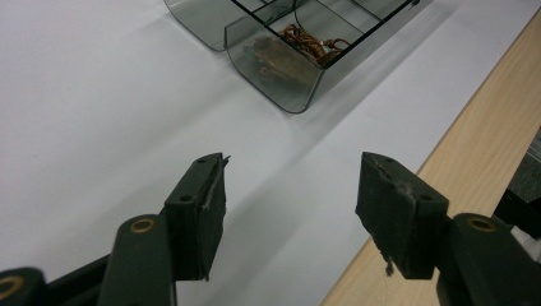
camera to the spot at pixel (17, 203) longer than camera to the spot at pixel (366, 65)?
no

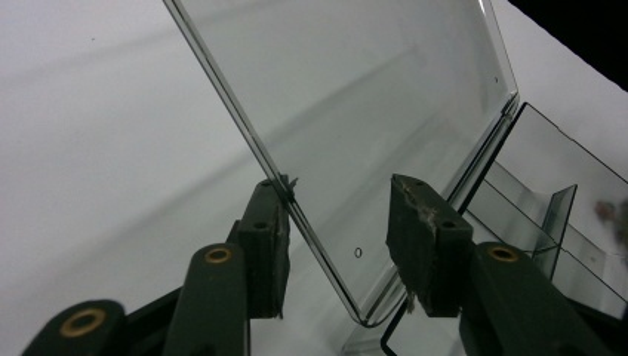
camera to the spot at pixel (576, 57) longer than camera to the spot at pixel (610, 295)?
yes

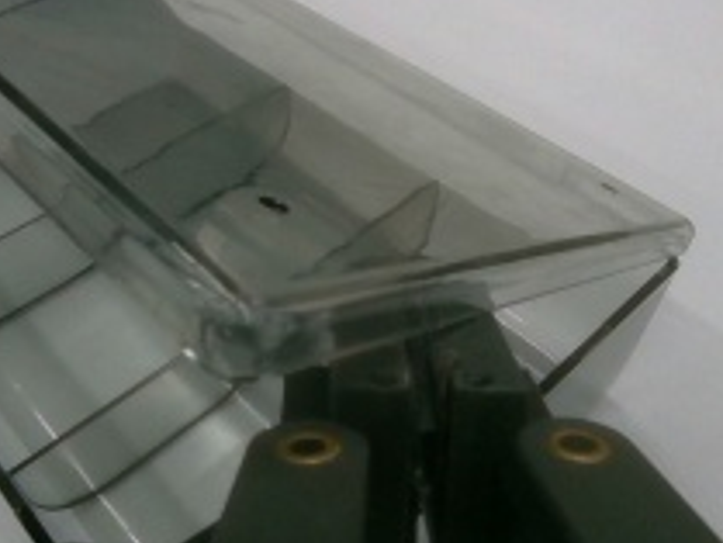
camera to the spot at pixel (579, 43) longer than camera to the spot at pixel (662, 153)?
yes

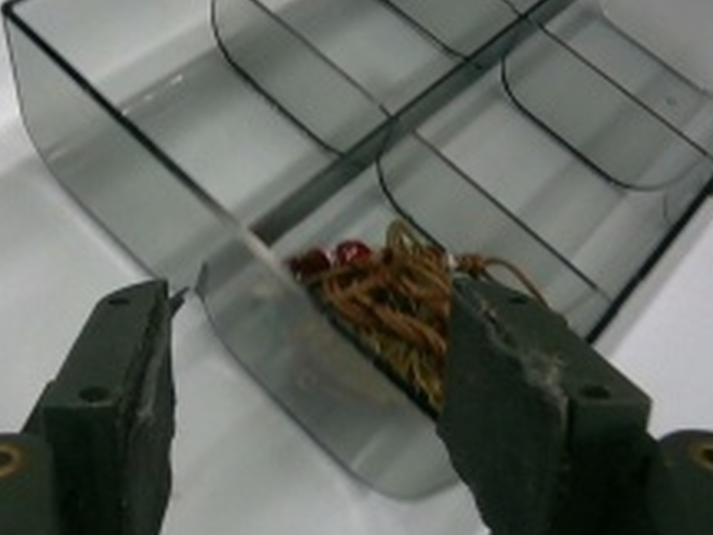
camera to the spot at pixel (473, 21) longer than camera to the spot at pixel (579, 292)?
yes

